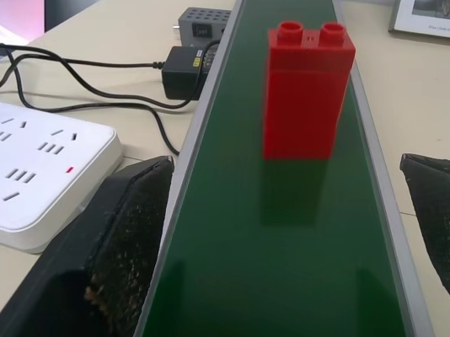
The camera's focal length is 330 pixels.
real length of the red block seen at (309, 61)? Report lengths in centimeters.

5.7 cm

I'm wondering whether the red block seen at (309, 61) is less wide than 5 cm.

yes

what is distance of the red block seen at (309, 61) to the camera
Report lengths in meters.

0.124 m

